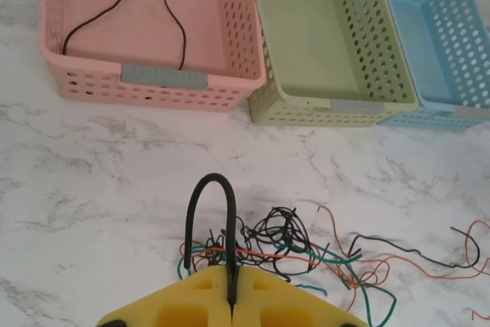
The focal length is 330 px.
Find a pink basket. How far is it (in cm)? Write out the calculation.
Location: (164, 76)
Endpoints: (39, 45), (261, 45)
Size in the image = 261 - 39 = 222 px
Physical size ≈ 21.1 cm
Distance from the camera = focal length × physical size / size in the image = 330 × 21.1 / 222 = 31.4 cm
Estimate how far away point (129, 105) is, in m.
0.370
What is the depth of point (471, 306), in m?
0.462
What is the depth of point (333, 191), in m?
0.435
